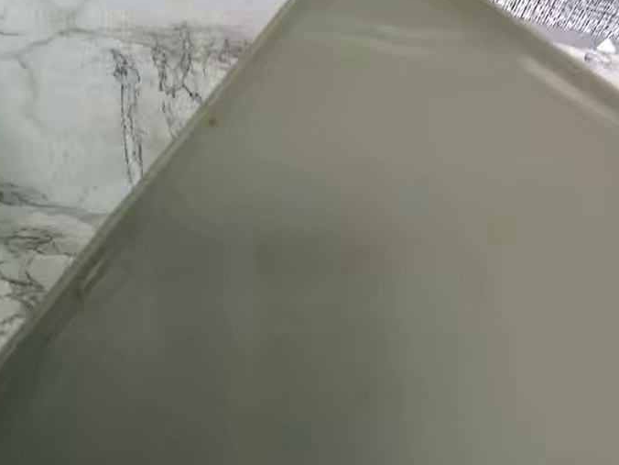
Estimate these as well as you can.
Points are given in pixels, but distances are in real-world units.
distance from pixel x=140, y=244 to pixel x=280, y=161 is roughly 3.8 cm
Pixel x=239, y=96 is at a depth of 16.7 cm.
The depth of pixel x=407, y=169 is 17.5 cm.
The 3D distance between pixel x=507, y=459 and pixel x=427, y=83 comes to 10.6 cm.
